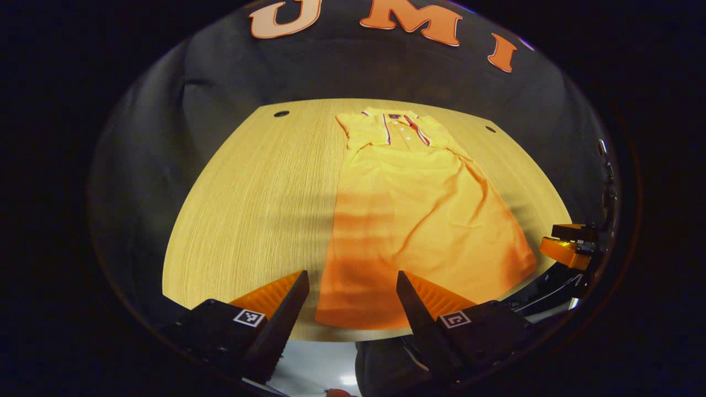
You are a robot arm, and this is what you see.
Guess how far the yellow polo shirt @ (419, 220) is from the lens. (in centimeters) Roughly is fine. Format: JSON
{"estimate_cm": 25}
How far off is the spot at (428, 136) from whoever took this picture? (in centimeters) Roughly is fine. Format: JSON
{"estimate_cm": 40}
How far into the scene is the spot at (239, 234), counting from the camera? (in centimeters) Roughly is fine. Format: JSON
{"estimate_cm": 22}
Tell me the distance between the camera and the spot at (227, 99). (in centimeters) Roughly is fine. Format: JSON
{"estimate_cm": 45}
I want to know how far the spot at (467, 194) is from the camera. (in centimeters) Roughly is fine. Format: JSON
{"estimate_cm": 28}
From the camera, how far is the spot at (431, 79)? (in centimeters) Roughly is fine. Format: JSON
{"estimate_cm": 49}
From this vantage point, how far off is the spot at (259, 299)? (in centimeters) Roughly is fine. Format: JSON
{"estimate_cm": 9}
